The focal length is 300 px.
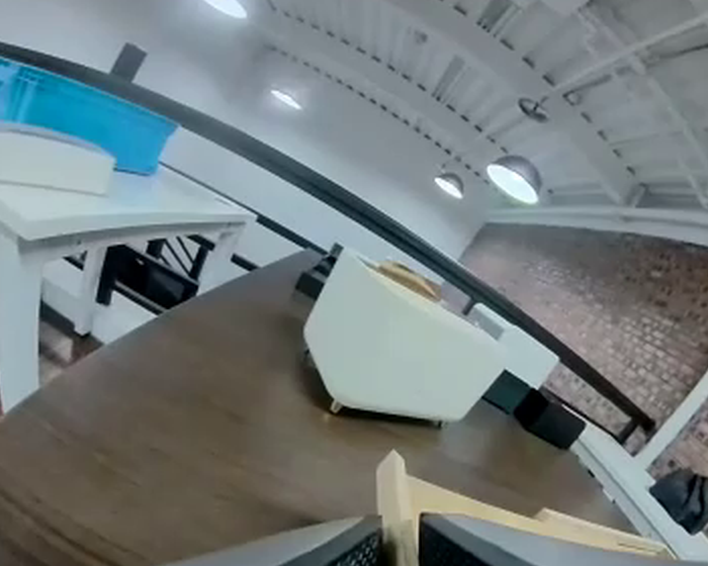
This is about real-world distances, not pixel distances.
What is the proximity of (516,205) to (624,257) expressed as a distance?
3.09m

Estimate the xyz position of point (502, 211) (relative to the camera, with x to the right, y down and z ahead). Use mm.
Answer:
(2830, -1504, 5599)

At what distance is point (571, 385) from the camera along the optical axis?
2.13 m

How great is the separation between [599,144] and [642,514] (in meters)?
3.38

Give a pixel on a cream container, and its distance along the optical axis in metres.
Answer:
(399, 346), 0.259 metres

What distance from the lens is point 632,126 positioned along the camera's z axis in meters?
2.02

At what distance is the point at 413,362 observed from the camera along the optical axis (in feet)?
0.89

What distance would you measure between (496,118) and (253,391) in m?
4.63

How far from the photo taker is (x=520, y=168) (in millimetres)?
2320

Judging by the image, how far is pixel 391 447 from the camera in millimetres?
270

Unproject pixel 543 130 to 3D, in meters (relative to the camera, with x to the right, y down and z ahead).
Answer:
(2.156, -1.951, 3.194)

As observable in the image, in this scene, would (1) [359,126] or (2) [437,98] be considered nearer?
(2) [437,98]

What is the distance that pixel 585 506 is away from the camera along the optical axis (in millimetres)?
319

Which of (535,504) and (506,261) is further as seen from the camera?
(506,261)

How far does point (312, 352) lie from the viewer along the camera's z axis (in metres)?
0.32

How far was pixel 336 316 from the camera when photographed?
0.30 metres

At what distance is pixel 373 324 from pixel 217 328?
0.17 meters

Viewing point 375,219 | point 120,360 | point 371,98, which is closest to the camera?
point 120,360
